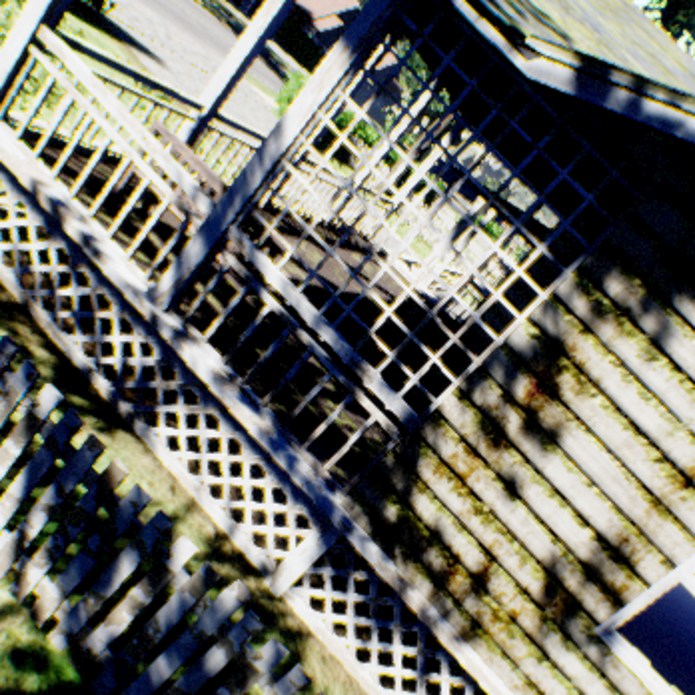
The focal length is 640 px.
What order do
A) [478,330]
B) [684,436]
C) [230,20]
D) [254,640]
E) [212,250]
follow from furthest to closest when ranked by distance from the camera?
1. [230,20]
2. [478,330]
3. [212,250]
4. [254,640]
5. [684,436]

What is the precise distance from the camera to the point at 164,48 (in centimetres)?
2157

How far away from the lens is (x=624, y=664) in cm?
448

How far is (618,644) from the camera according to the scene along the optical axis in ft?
14.8

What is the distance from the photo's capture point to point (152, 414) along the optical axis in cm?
656

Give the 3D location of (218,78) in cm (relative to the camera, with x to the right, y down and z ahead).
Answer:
(-150, -322, 843)

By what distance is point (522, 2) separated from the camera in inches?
188

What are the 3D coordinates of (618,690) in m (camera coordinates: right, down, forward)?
(2.10, 2.66, 4.50)

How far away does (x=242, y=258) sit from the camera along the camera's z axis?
259 inches

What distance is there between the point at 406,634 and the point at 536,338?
3.64 m

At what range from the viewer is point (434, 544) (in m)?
5.03

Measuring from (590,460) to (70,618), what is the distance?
360 cm

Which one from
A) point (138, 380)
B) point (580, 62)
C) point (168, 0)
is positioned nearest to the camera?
point (580, 62)

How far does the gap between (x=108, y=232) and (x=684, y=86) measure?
5915 millimetres

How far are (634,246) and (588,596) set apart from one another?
2.62 meters

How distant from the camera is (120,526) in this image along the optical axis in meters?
3.72

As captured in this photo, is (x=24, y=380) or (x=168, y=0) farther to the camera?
(x=168, y=0)

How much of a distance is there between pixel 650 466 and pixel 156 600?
3779 mm

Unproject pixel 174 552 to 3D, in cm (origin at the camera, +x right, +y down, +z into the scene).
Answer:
(-94, 116, 359)

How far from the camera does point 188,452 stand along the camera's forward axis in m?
5.99

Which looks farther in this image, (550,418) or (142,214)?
(142,214)

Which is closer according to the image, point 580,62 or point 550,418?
point 580,62

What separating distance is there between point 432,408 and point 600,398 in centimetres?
130
